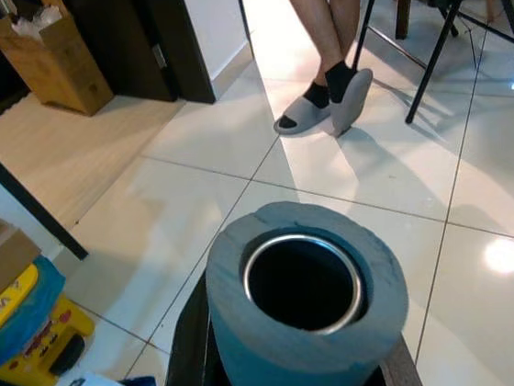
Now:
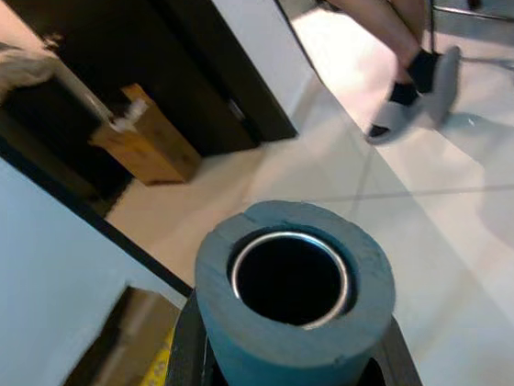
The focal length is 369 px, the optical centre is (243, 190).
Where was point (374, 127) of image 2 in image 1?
[285, 118]
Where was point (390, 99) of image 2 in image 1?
[305, 96]
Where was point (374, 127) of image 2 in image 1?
[284, 117]
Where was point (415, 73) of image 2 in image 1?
[330, 80]
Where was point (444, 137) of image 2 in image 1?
[339, 146]
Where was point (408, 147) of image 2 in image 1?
[307, 146]
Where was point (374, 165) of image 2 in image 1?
[273, 154]
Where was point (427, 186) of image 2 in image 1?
[311, 186]
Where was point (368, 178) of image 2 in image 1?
[265, 164]
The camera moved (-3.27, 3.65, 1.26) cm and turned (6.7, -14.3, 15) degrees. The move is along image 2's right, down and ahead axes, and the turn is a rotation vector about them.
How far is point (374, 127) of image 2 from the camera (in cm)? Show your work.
Same point in image 1: (285, 118)
Lens distortion: small
Without the rotation = (285, 118) rotated by (-6.7, 14.3, -15) degrees = (365, 138)
Parallax in y = 138 - 127 = 11 px
Pixels from centre = 138 - 190 = -52 px
Depth = (focal length * move down - pixels from centre * move ahead) / parallax = (369 * 3.65 - (-52) * 1.26) / 11 = (1346.85 - (-65.52)) / 11 = 1412.37 / 11 = 128.4 cm
